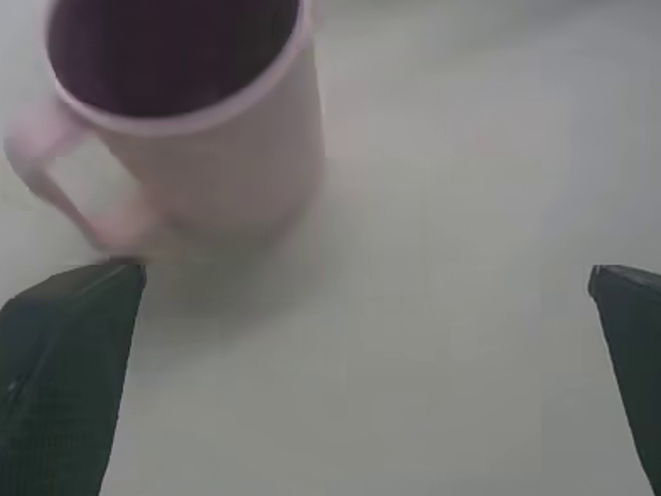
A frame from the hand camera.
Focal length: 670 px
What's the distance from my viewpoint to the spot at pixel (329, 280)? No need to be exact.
0.26 m.
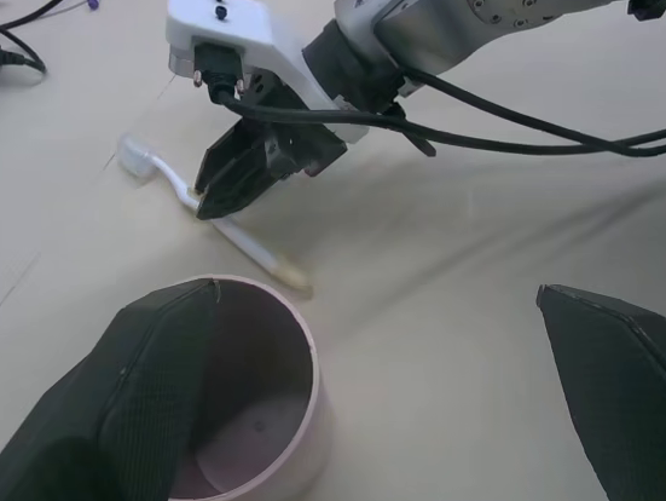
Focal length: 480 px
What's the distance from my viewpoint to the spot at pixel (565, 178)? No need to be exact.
0.32 m.
